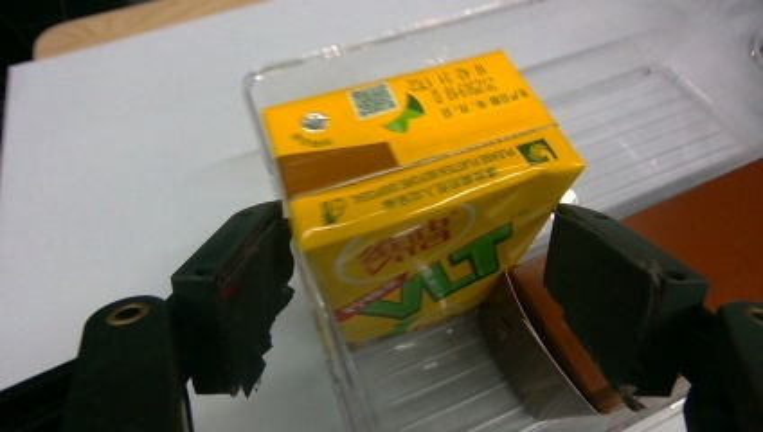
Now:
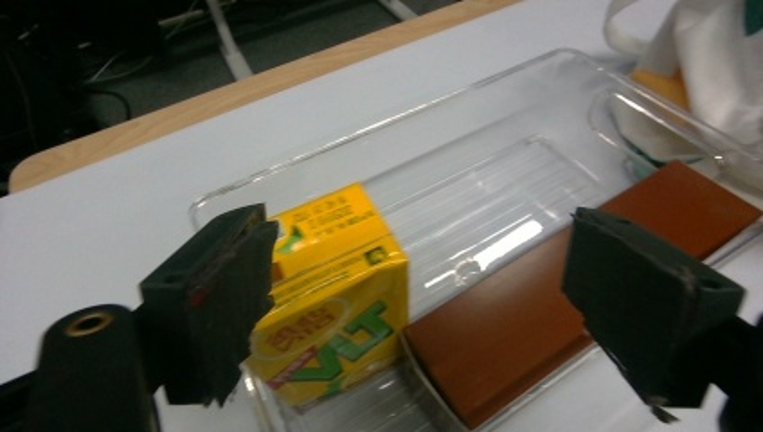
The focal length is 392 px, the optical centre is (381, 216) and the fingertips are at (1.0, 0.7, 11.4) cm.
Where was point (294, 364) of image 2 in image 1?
[374, 293]
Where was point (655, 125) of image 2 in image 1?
out of view
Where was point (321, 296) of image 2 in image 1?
[453, 198]
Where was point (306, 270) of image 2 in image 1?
[431, 159]
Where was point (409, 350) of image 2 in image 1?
[516, 295]
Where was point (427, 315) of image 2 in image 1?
[539, 256]
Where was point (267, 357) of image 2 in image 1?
[350, 278]
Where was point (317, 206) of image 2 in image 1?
[443, 73]
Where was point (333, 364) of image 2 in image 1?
[414, 300]
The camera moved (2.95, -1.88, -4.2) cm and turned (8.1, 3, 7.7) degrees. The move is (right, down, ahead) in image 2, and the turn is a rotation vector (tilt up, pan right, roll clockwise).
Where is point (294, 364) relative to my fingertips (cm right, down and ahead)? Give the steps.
Match in image 1: (374, 293)
Lens distortion: small
Corrected for the turn = (374, 293) rotated by (-8.1, -3, -7.7) degrees = (367, 354)
Shift in x = 367 - 294 = 73 px
Pixels from centre = 367 - 381 = -14 px
Depth = (focal length * move right - pixels from centre * move ahead) / shift = (392 * 2.95 - (-14) * (-4.2)) / 73 = (1156.4 - 58.8) / 73 = 1097.6 / 73 = 15.0 cm
Right of the camera = (x - centre x) * depth / focal length = (294 - 381) * 15.0 / 392 = -3.3 cm
Down from the camera = (y - centre y) * depth / focal length = (364 - 216) * 15.0 / 392 = 5.7 cm
Offset = (right, down, depth) - fingertips = (-3.3, 5.7, 15.0) - (1.0, 0.7, 11.4) = (-4.3, 5.0, 3.6) cm
Would closing now pinch that exact spot? no
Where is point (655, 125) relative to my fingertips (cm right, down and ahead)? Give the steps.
Match in image 1: out of view, so can't triangulate
Depth by eye ~ 28.6 cm
Right of the camera ~ 20.2 cm
Down from the camera ~ -6.7 cm
Offset = (right, down, depth) - fingertips = (20.2, -6.7, 28.6) - (1.0, 0.7, 11.4) = (19.2, -7.4, 17.2) cm
Would closing now pinch that exact spot? no
